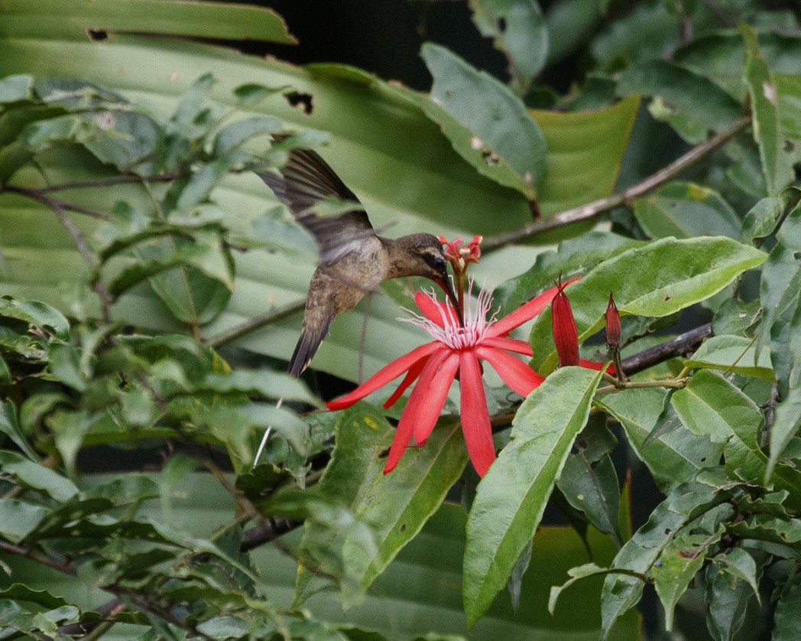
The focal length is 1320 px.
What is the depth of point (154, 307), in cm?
69.8
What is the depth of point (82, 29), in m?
0.74
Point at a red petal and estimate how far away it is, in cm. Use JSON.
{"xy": [475, 414], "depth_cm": 52.4}
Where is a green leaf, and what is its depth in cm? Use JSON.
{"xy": [522, 485], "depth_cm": 47.7}
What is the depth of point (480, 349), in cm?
55.8
